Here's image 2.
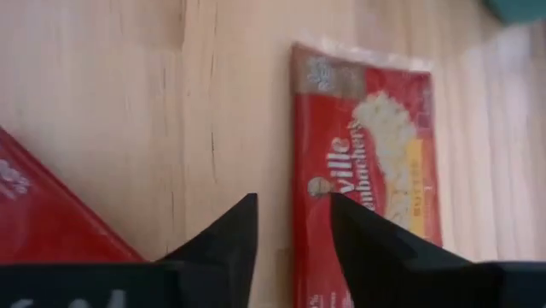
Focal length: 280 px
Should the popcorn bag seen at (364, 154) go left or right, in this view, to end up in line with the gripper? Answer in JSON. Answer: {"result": "left"}
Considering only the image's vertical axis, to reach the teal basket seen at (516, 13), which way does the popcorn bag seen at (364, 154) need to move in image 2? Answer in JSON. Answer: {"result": "up"}
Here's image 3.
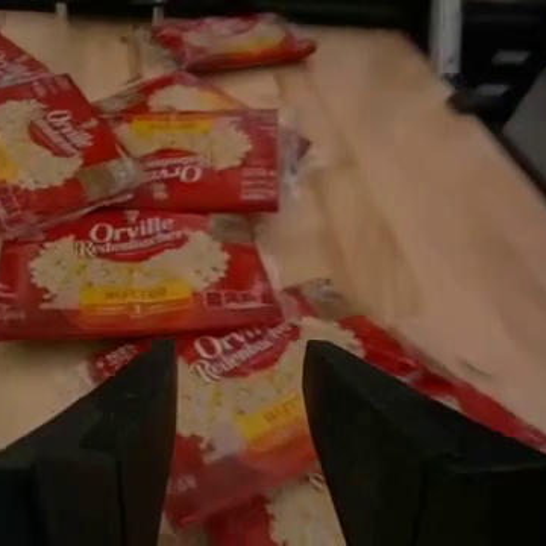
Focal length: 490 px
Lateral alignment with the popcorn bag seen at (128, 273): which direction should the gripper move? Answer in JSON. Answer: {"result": "left"}
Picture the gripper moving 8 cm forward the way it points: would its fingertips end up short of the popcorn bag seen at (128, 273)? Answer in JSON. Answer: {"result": true}
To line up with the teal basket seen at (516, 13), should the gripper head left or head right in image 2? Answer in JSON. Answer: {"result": "right"}
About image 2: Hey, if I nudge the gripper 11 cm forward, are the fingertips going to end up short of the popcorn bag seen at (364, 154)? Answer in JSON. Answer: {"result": false}
